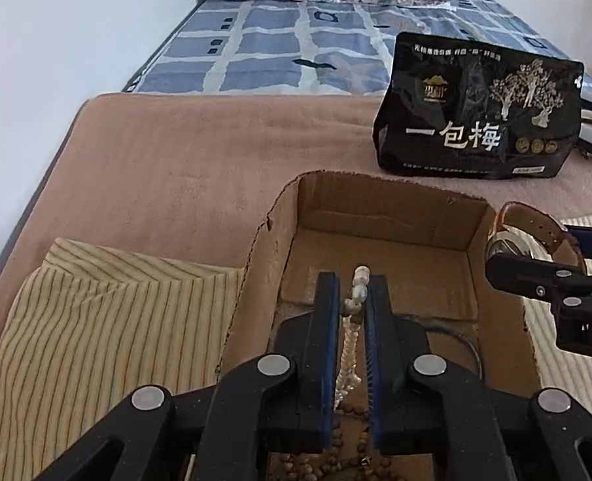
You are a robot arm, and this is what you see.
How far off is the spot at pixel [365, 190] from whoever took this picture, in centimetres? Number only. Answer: 31.8
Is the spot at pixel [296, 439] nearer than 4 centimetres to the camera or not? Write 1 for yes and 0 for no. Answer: 0
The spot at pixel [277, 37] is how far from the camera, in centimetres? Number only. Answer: 73.5
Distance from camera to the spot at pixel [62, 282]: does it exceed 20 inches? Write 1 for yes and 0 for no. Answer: 0
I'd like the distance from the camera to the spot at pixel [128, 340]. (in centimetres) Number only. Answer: 27.2
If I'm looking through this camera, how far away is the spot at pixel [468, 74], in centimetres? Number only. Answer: 35.4
